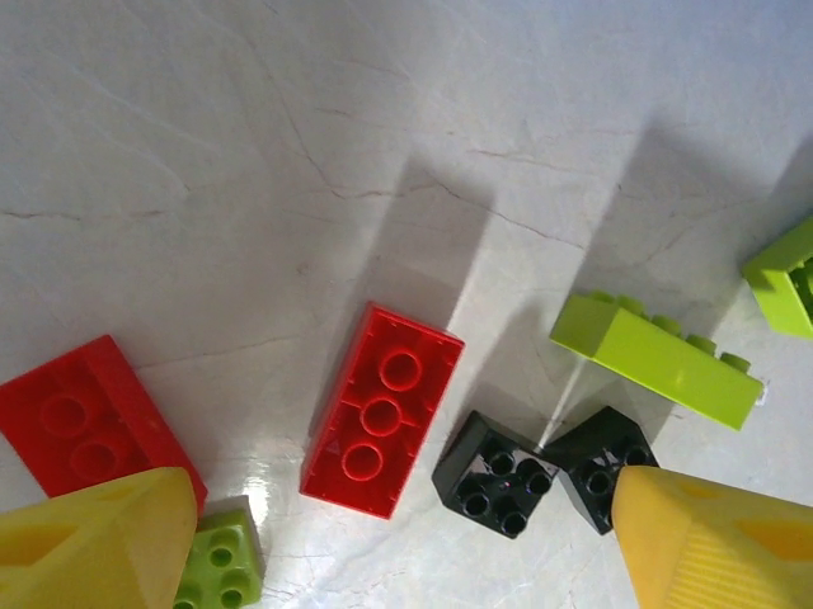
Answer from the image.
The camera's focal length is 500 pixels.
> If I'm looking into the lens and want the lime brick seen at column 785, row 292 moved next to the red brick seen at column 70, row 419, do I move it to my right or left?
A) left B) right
B
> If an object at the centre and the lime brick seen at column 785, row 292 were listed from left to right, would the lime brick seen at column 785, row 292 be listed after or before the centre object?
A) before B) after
B
